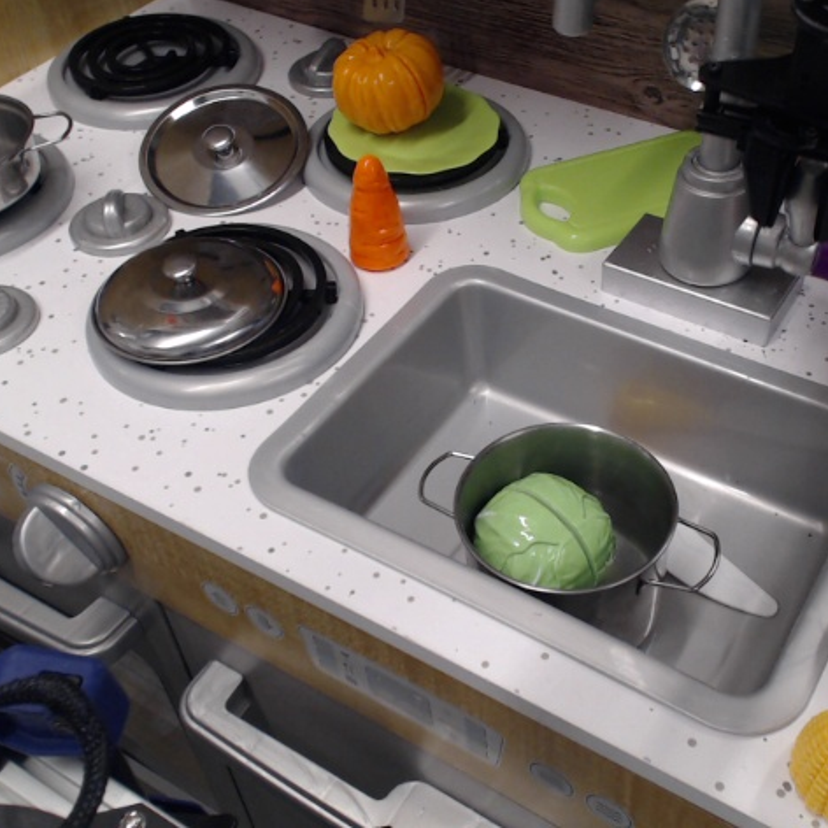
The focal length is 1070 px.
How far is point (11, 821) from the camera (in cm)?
25.8
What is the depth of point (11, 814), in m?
0.26
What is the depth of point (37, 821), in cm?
25.8
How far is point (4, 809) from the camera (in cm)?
26.0
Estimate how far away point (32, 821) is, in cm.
25.8
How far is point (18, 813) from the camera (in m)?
0.26
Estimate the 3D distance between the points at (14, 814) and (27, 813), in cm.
0.3
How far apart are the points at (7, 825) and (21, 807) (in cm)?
0.5
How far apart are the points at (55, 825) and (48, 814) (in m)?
0.004
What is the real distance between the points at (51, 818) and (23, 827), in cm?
0.6
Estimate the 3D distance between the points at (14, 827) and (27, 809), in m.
0.005
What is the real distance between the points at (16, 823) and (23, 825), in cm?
0.2
